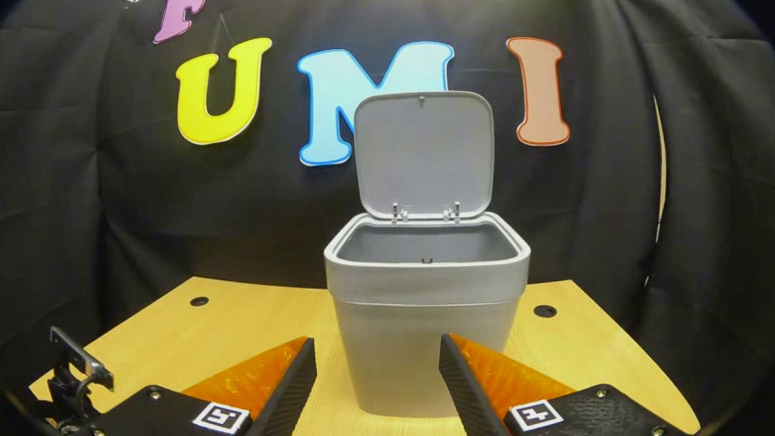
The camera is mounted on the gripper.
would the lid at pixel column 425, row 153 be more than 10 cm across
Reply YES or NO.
YES

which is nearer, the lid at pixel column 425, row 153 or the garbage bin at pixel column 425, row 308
Closer: the garbage bin

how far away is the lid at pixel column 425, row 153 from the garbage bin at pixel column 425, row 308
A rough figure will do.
That's roughly 0.23 m.

